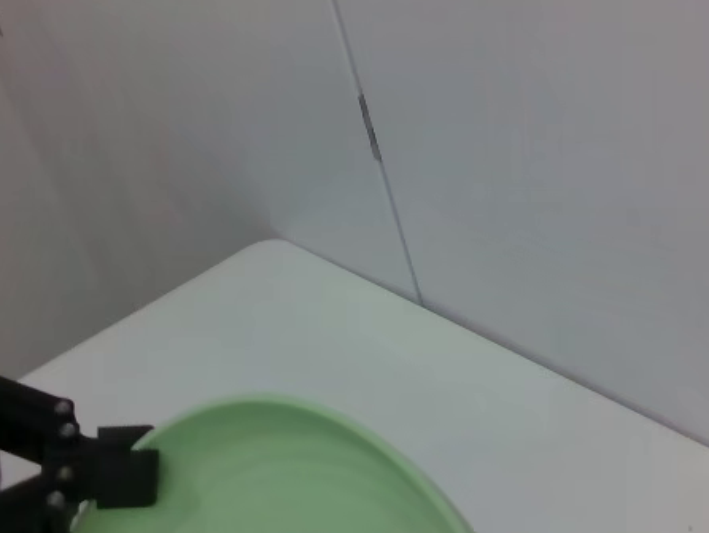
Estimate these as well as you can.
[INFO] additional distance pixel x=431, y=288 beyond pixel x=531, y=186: 15.7 cm
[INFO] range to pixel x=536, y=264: 56.7 cm
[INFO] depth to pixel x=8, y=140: 128.9 cm
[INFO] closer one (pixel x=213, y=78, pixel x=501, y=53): pixel x=501, y=53
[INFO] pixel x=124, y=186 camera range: 114.8 cm
